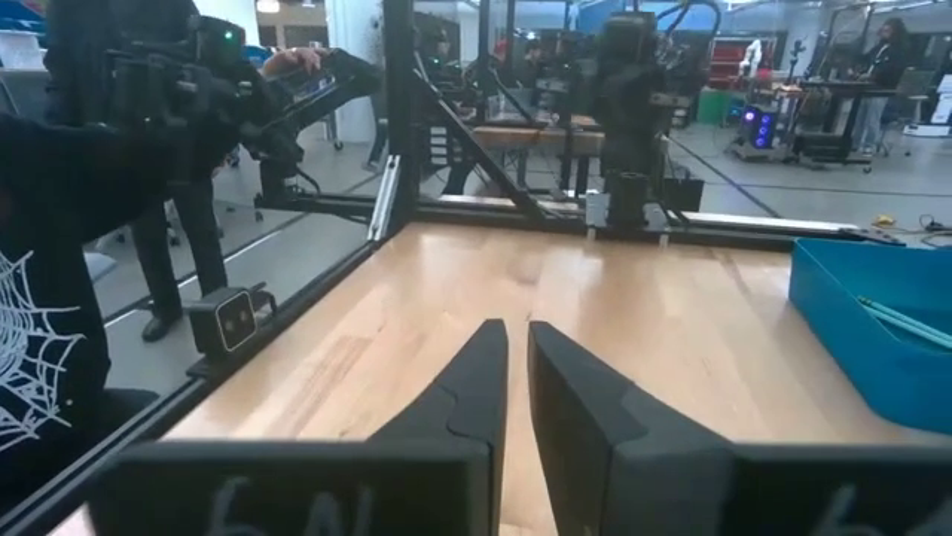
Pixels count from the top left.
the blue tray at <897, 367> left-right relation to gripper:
right
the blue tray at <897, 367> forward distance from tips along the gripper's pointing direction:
20.1 cm
